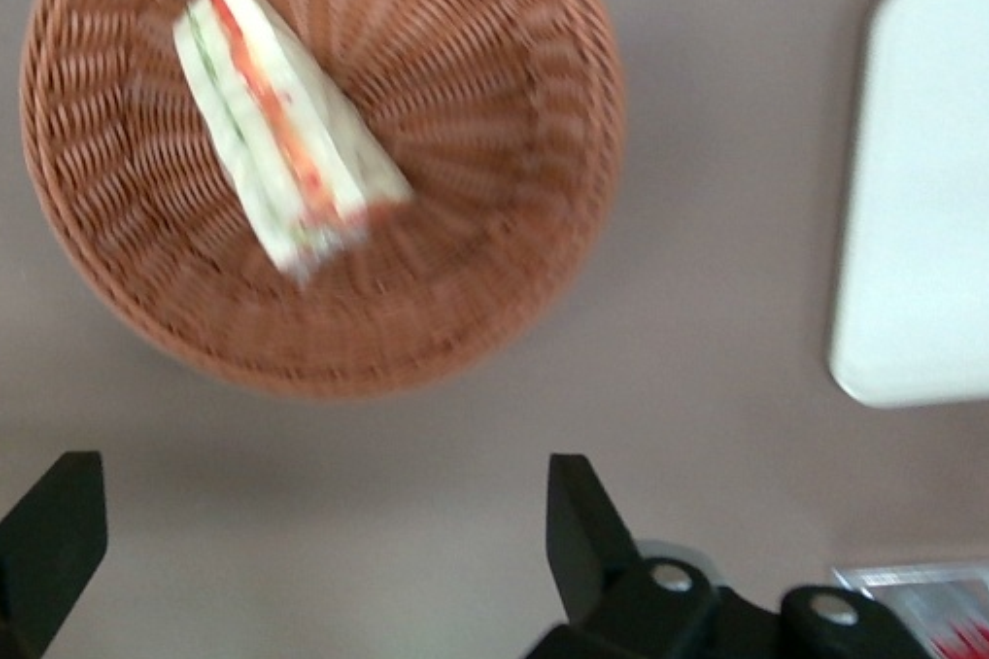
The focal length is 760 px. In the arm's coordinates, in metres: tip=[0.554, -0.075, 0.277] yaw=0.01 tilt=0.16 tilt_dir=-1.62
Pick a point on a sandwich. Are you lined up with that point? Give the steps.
Sandwich: pixel (282, 125)
Going straight down, the gripper lands at: (358, 233)
Gap right in the image ≈ -0.033 m
Gap up in the image ≈ 0.038 m
Image right, in the arm's axes = (cos(yaw), sin(yaw)) = (cos(0.01), sin(0.01)) = (1.000, 0.010)
Image up, in the arm's axes = (-sin(yaw), cos(yaw)) = (-0.010, 1.000)
Move = gap right × image right + gap up × image up = -0.033 × (1.000, 0.010) + 0.038 × (-0.010, 1.000) = (-0.033, 0.038) m
Goal = tip + move = (0.554, -0.075) + (-0.033, 0.038) = (0.521, -0.037) m
Distance to move = √((-0.033)² + 0.038²) = 0.050 m
Lined up (within 0.02 m)? 0.050 ≥ 0.02, so no
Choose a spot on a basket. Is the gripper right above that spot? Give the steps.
Basket: pixel (519, 271)
Going straight down, the gripper lands at: (358, 233)
Gap right in the image ≈ 0.082 m
Gap up in the image ≈ -0.055 m
Image right, in the arm's axes = (cos(yaw), sin(yaw)) = (cos(0.01), sin(0.01)) = (1.000, 0.010)
Image up, in the arm's axes = (-sin(yaw), cos(yaw)) = (-0.010, 1.000)
Move = gap right × image right + gap up × image up = 0.082 × (1.000, 0.010) + (-0.055) × (-0.010, 1.000) = (0.083, -0.054) m
Goal = tip + move = (0.554, -0.075) + (0.083, -0.054) = (0.637, -0.129) m
Distance to move = √(0.083² + (-0.054)²) = 0.099 m
Lined up (within 0.02 m)? 0.099 ≥ 0.02, so no
